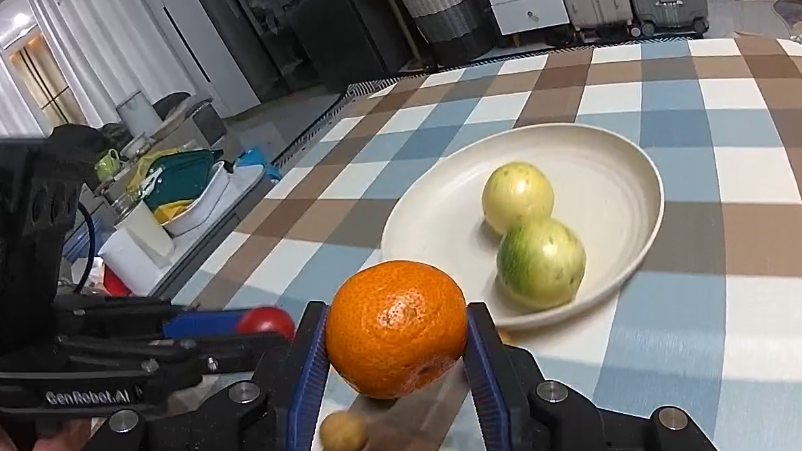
1. In image terms, which way, left or right, should the gripper shift to go from the green fruit at (539, 256) over to the orange at (396, 319)?
Left.
2. If you pull the green fruit at (539, 256) toward the centre of the photo, on which side of it are you, right or left?
Left.
3. Would it be a mistake to say the green fruit at (539, 256) is farther from the camera than the orange at (396, 319)?
No.
